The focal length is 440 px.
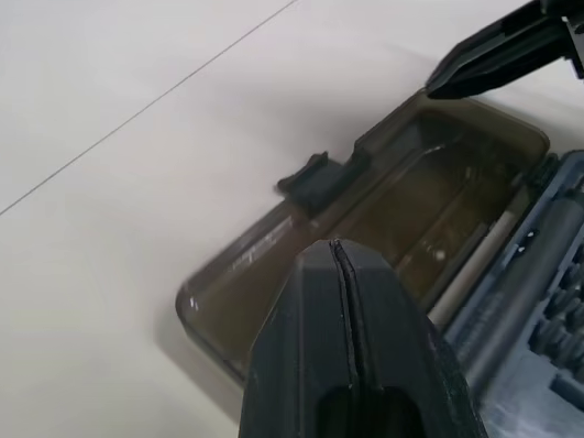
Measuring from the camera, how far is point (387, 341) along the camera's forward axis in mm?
62

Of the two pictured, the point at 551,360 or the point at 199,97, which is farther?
the point at 199,97

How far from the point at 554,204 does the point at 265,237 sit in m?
0.135

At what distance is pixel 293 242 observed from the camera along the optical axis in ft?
0.647

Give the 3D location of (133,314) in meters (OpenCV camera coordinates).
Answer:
(-0.065, 0.039, 0.179)

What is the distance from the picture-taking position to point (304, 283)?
0.073 metres

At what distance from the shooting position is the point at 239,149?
243mm

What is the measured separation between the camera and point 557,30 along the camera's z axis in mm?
197

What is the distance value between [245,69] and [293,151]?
88mm

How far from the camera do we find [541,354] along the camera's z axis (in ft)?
0.510

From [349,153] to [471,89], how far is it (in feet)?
0.244

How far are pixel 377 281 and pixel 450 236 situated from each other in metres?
0.142

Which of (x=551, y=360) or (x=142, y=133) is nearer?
(x=551, y=360)

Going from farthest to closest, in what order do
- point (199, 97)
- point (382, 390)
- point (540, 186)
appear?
point (199, 97) > point (540, 186) > point (382, 390)

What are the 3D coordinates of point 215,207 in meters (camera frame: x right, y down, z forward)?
(-0.038, -0.006, 0.215)

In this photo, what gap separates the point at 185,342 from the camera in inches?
6.77

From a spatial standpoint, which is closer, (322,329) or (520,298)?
(322,329)

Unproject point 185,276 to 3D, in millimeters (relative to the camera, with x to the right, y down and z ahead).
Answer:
(-46, 25, 190)

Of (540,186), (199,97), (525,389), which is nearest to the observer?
(525,389)

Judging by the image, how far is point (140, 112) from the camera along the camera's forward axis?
0.266 metres

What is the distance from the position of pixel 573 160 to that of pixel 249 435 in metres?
0.228

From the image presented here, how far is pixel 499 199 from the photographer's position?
0.214 metres
